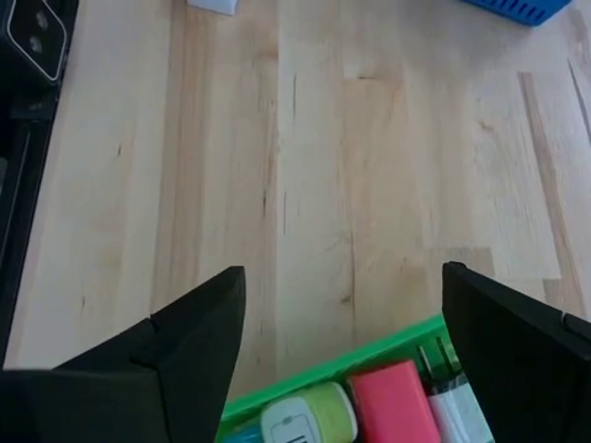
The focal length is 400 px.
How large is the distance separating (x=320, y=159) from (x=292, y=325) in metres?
0.106

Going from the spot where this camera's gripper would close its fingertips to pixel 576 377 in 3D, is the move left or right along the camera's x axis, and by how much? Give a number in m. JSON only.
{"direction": "right", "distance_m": 0.026}

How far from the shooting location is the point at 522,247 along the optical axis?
249mm

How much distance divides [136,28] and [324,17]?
0.134m

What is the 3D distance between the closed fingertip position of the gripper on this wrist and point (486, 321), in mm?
37

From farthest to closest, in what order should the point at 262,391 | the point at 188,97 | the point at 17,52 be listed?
the point at 188,97 → the point at 17,52 → the point at 262,391

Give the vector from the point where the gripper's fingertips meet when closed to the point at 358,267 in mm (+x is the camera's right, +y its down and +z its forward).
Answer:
(23, 10, 133)

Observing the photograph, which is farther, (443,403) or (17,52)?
(17,52)

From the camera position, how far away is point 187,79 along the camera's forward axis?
0.273 m

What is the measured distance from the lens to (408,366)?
0.192 metres

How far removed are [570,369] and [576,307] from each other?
22.7 cm

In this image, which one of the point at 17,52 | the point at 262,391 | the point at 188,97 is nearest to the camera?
the point at 262,391

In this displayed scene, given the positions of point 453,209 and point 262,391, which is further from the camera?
point 453,209

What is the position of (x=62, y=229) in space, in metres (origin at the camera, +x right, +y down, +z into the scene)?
(-0.136, 0.005, 0.239)

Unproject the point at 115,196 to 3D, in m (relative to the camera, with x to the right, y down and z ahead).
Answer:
(-0.109, -0.015, 0.247)

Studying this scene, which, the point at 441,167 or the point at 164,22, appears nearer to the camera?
the point at 441,167

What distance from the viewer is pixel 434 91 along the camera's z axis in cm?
28.0

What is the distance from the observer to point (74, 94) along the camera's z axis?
265mm

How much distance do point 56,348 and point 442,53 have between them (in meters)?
0.315

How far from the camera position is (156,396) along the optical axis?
5.9 centimetres

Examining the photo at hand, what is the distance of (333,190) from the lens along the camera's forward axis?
10.03 inches

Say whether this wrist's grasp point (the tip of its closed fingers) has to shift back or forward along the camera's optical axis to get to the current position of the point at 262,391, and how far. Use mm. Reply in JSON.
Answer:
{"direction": "forward", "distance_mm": 65}

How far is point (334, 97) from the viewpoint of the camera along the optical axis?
0.274 meters

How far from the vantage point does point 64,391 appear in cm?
4.1

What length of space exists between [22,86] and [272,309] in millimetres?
205

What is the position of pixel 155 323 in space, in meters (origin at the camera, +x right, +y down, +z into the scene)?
(-0.025, 0.018, 0.074)

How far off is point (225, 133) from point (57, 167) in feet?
0.341
